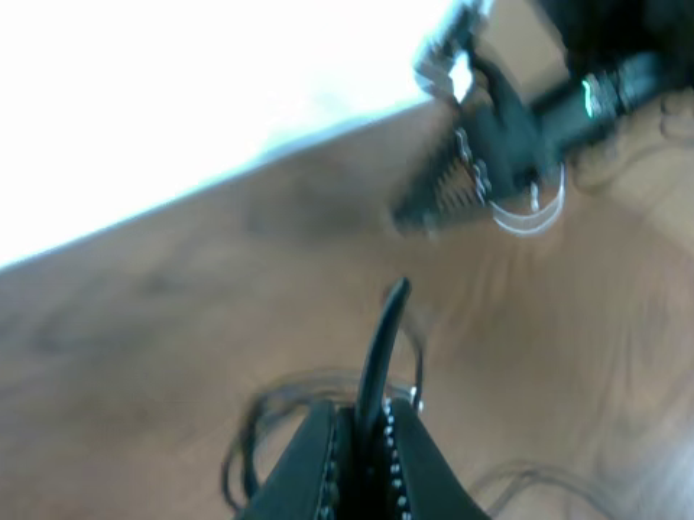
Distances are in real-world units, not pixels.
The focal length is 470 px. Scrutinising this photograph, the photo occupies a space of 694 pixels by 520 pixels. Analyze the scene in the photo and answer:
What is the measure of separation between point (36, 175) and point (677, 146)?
2.748 ft

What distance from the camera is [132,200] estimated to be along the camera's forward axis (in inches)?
21.08

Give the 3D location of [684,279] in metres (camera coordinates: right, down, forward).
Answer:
(0.515, 0.030, 0.692)

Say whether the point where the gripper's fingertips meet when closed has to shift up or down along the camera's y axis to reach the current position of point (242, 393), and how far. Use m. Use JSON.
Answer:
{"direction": "down", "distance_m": 0.090}

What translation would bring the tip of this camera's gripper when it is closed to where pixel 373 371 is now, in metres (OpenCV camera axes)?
(0.003, -0.010, 0.006)

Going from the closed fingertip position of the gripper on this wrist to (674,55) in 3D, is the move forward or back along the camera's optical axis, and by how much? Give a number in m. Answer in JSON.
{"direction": "forward", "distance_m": 0.158}

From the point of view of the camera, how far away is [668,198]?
73.7 centimetres

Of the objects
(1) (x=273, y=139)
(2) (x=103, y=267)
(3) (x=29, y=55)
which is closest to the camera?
(3) (x=29, y=55)

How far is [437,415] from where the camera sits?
465 mm

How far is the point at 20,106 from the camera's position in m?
0.39

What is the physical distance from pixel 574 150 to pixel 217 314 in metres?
0.36

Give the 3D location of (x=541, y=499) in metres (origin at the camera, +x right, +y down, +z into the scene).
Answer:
(0.183, 0.225, 0.431)

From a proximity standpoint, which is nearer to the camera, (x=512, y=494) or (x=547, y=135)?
(x=547, y=135)

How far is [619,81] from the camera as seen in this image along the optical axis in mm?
270

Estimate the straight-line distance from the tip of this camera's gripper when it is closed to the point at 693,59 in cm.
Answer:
28.4

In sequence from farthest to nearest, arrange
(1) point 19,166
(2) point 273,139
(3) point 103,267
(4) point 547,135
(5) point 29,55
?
(2) point 273,139, (3) point 103,267, (1) point 19,166, (5) point 29,55, (4) point 547,135

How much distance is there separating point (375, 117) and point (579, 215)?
368 millimetres

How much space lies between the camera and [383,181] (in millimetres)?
686

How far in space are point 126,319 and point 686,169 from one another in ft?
2.63

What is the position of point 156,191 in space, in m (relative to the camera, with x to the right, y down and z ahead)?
(-0.221, -0.080, 0.553)

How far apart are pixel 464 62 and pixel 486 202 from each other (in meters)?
0.10

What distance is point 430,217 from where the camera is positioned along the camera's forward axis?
0.965 ft

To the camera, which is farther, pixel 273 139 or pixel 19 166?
pixel 273 139

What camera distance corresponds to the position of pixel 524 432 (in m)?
0.47

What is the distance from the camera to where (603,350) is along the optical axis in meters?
0.57

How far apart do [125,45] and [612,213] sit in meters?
0.73

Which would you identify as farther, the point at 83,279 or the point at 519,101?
the point at 83,279
